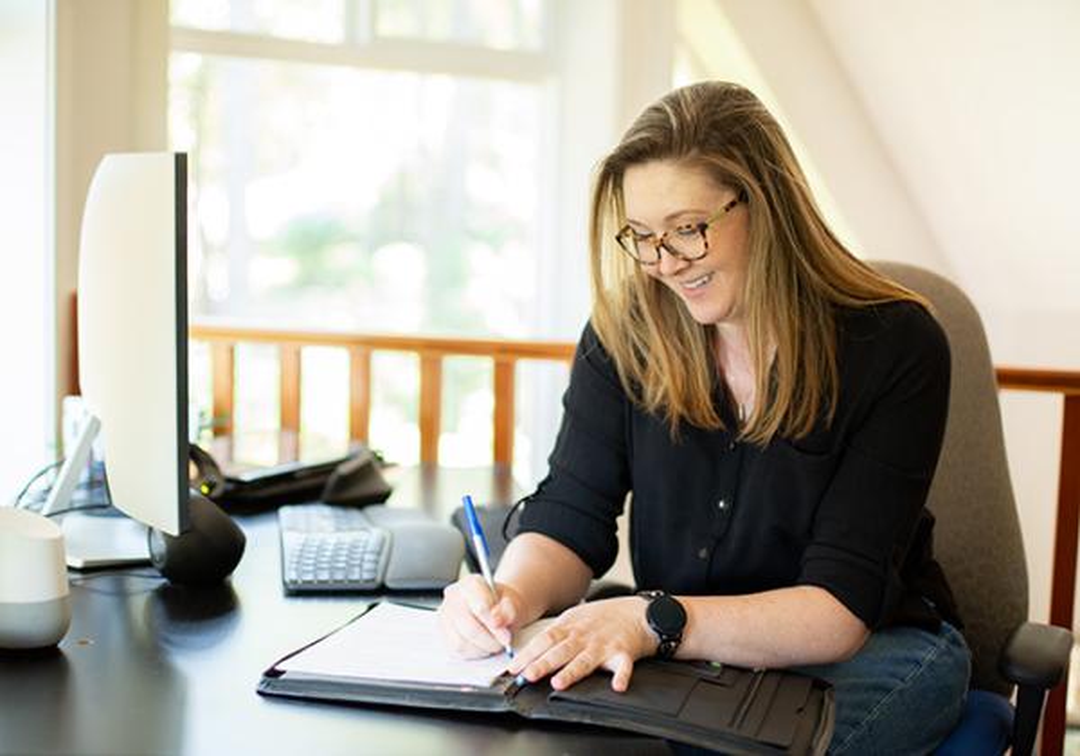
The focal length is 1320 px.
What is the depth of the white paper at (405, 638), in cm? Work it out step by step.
Edge pixels: (280, 659), (504, 674)
Physical size: about 19.8 cm
Size in the image = sqrt((504 - 280)^2 + (674 - 659)^2) = 225 px
Distance = focal length * physical size / size in the image = 1320 * 19.8 / 225 = 116.2 cm
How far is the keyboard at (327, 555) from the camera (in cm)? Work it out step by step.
Edge pixels: (279, 549), (388, 549)
Physical size: about 12.3 cm
Size in the image = 388 - 279 = 109 px
Distance = focal length * physical size / size in the image = 1320 * 12.3 / 109 = 149.0 cm
